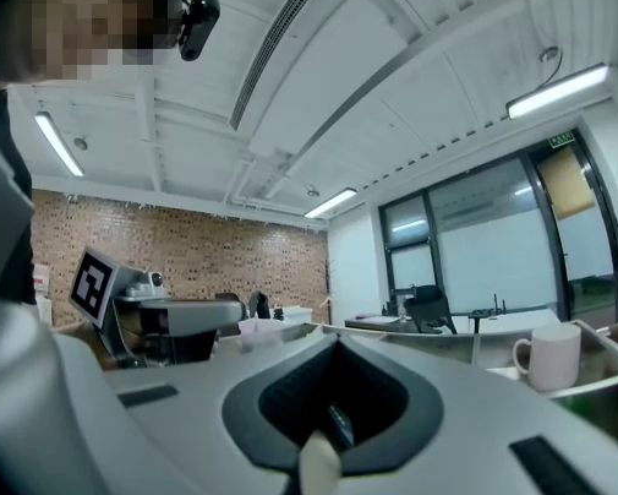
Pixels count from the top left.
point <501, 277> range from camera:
1.72m
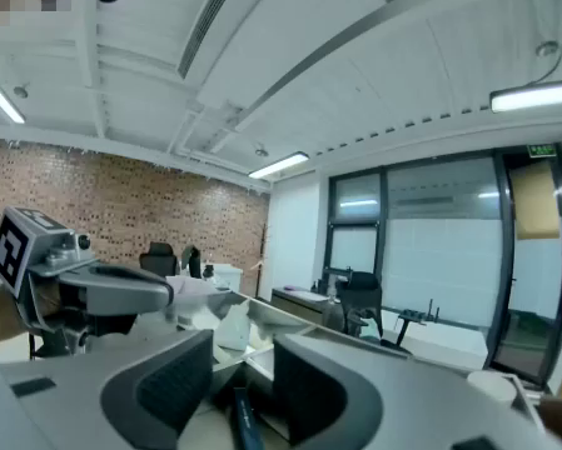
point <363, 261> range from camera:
2.98m
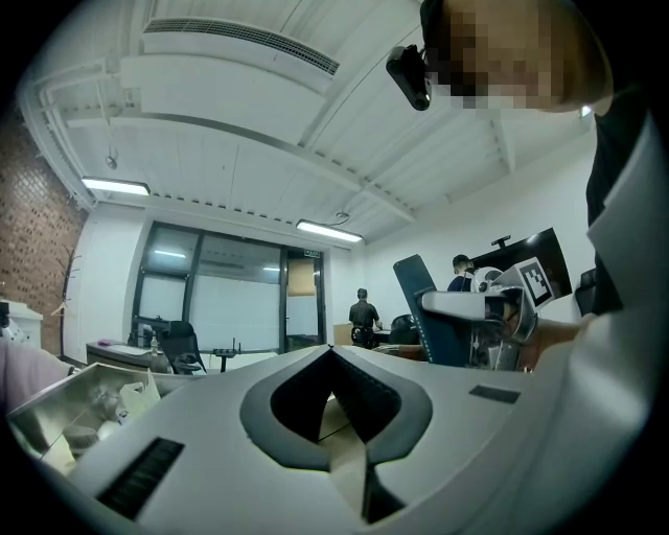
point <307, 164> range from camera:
1.66m
